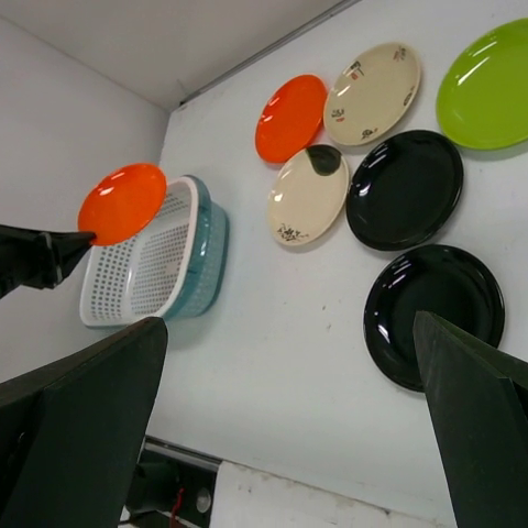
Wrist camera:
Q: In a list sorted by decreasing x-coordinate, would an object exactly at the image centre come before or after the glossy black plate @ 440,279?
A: after
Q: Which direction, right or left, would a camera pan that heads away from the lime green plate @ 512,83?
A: left
